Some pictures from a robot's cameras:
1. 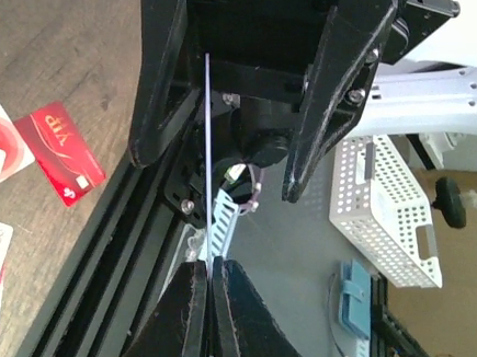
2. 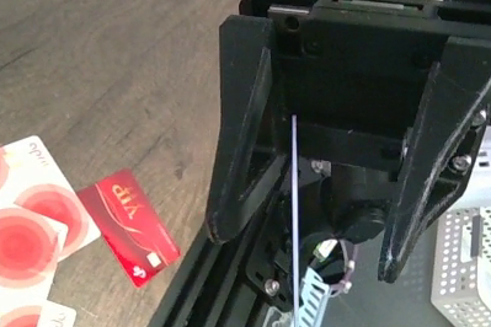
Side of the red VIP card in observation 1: left.
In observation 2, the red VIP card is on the left.
